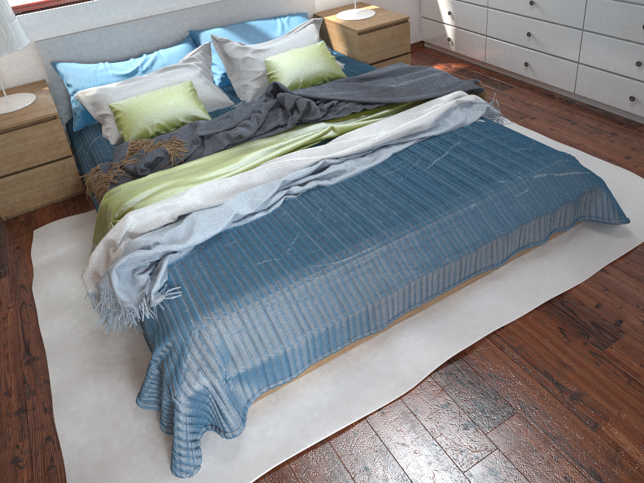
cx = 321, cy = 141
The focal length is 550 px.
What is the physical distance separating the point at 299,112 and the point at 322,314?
114 cm

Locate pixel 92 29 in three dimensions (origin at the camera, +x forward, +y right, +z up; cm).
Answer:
(335, -140, 69)

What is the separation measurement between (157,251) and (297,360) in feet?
1.99

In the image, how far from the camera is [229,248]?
2054 millimetres

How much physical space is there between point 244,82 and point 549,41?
1.97 metres

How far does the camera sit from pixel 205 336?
1.71 meters

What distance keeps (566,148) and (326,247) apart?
169 centimetres

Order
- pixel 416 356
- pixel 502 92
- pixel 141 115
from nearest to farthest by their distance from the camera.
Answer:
pixel 416 356 < pixel 141 115 < pixel 502 92

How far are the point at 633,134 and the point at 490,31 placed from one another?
4.20 feet

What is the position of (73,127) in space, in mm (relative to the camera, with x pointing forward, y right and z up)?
(3140, -1423, 83)

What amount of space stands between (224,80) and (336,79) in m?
0.72

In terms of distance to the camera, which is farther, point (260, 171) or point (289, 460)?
point (260, 171)

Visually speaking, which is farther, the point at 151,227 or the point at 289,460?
the point at 151,227

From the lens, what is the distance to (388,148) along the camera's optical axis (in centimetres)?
256

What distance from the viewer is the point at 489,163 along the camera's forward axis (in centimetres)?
241

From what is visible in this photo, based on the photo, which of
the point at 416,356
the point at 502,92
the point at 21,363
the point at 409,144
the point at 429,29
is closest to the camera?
the point at 416,356

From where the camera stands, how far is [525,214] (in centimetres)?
220

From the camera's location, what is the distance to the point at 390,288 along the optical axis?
1.92 m

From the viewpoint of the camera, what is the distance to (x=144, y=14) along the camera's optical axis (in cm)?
349

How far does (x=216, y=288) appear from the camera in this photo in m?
1.87

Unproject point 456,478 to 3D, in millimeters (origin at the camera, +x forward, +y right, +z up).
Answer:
(1539, 378, -943)

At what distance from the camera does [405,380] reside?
1821 millimetres

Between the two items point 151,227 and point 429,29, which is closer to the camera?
point 151,227
